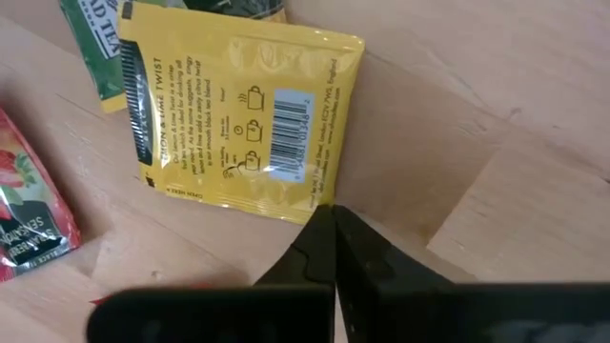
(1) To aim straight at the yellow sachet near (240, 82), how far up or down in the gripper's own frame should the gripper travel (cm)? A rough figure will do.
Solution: up: 5
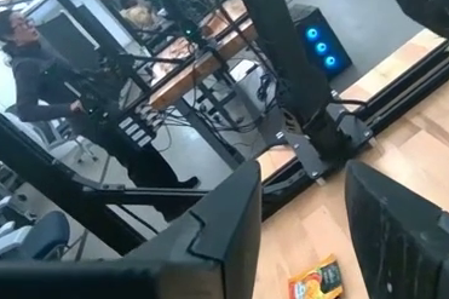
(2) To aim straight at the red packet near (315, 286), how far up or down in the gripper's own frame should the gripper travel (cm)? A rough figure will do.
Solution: down: 32
